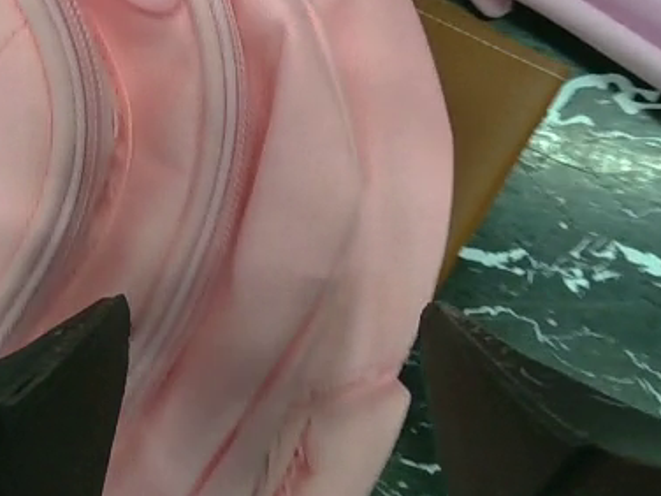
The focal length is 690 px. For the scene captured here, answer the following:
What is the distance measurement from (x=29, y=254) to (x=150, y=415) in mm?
49

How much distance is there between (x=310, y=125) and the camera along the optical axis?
149 millimetres

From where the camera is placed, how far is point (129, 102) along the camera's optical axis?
14.4 cm

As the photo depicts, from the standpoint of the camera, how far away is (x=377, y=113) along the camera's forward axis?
167 millimetres

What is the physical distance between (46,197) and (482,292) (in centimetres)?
14.6

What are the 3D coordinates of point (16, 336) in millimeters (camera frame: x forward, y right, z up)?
(140, -66, -19)

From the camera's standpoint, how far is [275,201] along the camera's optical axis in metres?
0.150

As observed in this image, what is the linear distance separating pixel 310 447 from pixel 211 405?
0.026 meters

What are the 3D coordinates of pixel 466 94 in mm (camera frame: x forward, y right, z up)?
(204, 40, 45)

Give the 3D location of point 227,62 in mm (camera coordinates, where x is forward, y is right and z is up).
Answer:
(141, -22, 39)

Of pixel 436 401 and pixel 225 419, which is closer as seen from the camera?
pixel 436 401

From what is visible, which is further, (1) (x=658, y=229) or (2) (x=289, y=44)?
(1) (x=658, y=229)

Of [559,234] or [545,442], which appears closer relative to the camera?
[545,442]

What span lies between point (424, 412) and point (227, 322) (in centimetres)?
10.5

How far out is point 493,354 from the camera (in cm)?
11.1

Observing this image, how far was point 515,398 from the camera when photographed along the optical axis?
9.3 centimetres

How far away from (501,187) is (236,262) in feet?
0.347

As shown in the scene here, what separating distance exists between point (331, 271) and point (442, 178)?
40 millimetres

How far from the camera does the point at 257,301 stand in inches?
6.11

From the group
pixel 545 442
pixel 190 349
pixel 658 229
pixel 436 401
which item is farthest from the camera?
pixel 658 229

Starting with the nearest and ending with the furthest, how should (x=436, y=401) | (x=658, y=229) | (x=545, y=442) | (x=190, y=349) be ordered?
(x=545, y=442), (x=436, y=401), (x=190, y=349), (x=658, y=229)

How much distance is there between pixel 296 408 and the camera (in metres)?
0.165

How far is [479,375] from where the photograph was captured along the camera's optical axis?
108 mm
